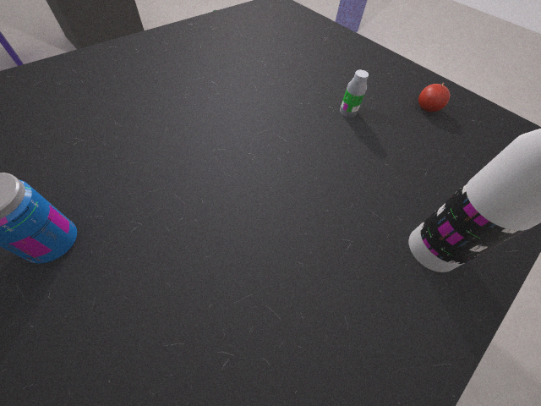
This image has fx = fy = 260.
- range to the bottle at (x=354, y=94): 62 cm
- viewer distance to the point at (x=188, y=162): 55 cm
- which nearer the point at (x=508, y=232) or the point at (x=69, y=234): the point at (x=508, y=232)
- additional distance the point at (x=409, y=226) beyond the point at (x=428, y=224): 7 cm
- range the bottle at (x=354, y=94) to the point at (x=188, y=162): 41 cm
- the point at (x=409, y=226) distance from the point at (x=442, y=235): 10 cm
